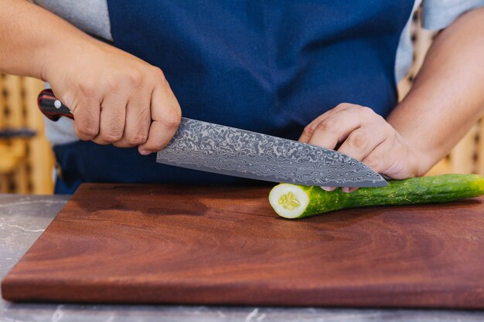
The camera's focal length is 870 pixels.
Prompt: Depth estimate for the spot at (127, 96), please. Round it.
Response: 72 cm

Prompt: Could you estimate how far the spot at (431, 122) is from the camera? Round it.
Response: 85 cm

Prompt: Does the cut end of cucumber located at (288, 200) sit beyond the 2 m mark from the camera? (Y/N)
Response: N

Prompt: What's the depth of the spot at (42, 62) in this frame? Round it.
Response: 74 cm

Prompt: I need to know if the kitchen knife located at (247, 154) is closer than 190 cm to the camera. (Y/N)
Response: Y

